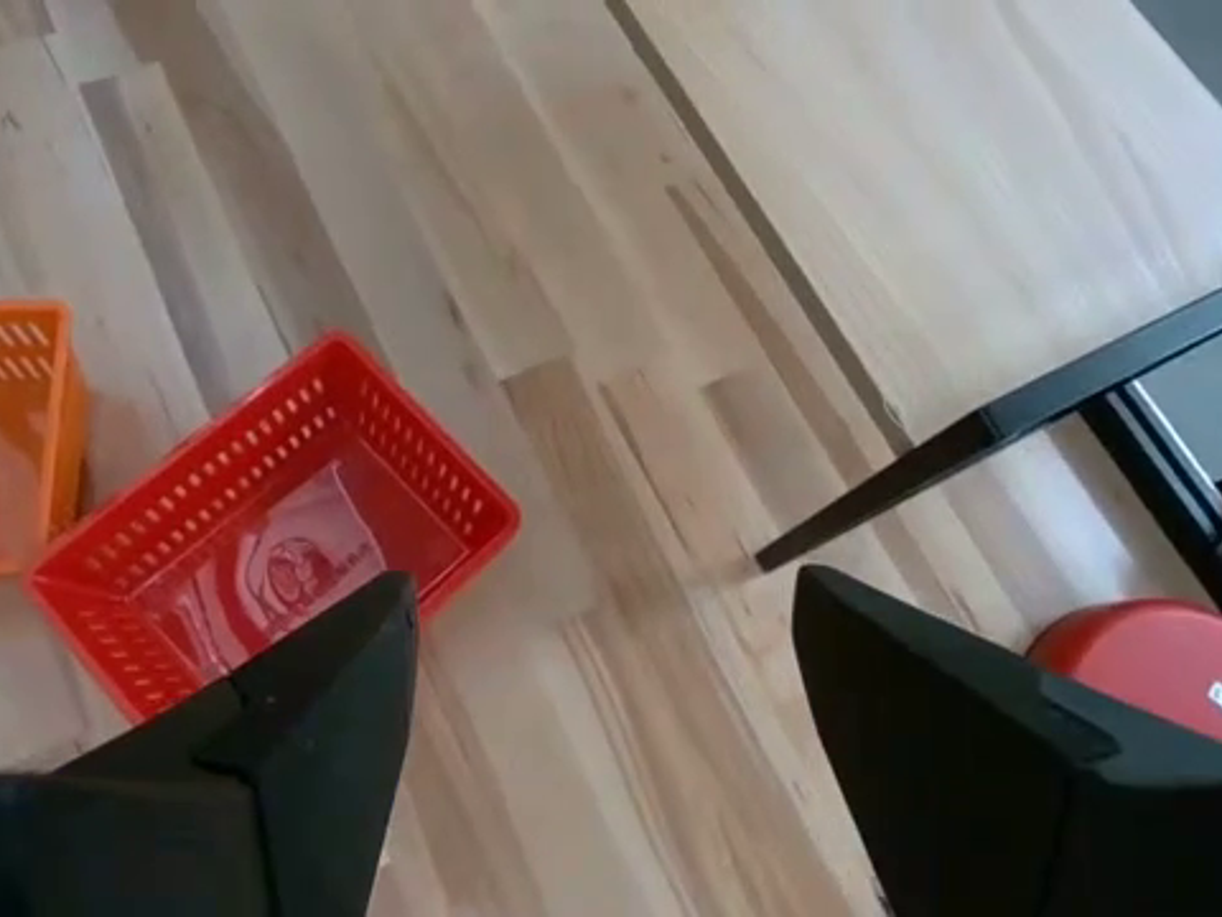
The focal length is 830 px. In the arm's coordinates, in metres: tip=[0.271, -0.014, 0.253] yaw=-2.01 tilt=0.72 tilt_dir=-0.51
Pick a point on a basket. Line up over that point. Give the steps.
Basket: at (322, 492)
Going straight down, the gripper lands at: (519, 721)
Offset right in the picture ≈ -0.095 m
Offset up in the picture ≈ 0.103 m
Picture right, in the arm's axes = (cos(yaw), sin(yaw)) = (cos(-2.01), sin(-2.01)) = (-0.425, -0.905)
Picture up, in the arm's axes = (-sin(yaw), cos(yaw)) = (0.905, -0.425)
Move = offset right × picture right + offset up × picture up = -0.095 × (-0.425, -0.905) + 0.103 × (0.905, -0.425) = (0.134, 0.042) m
New position = tip + move = (0.271, -0.014) + (0.134, 0.042) = (0.405, 0.028) m
Distance to move = √(0.134² + 0.042²) = 0.140 m
Lined up to begin with (within 0.02 m)? 0.140 ≥ 0.02, so no
